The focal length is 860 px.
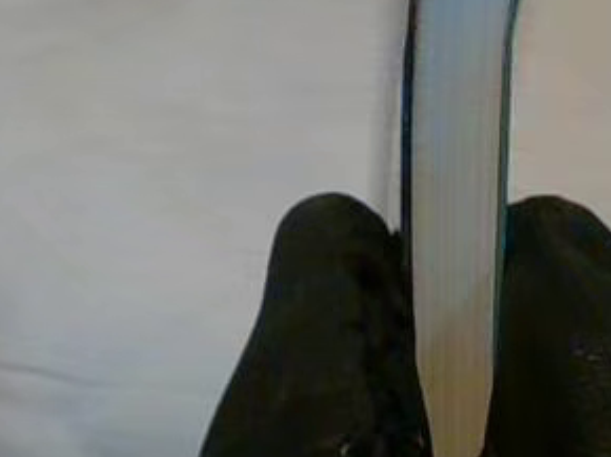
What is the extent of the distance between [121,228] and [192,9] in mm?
184

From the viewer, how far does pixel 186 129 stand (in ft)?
1.406

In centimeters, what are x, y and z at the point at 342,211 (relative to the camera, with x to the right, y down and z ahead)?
(0.4, -0.2, 8.7)

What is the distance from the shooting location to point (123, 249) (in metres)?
0.375

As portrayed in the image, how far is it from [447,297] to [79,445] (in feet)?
0.963

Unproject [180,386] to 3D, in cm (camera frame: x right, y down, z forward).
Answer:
(-4.8, 6.1, 34.4)

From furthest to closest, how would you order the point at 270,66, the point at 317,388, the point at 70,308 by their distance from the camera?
the point at 270,66
the point at 70,308
the point at 317,388

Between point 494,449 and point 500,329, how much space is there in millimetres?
10

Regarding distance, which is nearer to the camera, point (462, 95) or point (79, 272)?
point (462, 95)

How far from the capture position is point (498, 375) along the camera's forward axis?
7.5 cm

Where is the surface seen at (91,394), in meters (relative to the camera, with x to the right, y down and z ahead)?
(-0.082, 0.064, 0.346)

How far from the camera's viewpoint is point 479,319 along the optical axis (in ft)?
0.247

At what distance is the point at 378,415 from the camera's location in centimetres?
6.3

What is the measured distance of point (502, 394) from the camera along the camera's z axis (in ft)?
0.243

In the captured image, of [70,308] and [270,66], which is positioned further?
[270,66]

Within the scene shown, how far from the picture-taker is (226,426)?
0.218 feet

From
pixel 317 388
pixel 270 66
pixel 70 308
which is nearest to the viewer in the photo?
pixel 317 388

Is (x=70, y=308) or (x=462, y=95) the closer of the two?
(x=462, y=95)

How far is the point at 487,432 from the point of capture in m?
0.076

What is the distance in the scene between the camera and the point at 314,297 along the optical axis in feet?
0.242

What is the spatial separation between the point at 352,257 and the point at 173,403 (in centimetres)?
27.6

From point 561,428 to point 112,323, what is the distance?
308mm
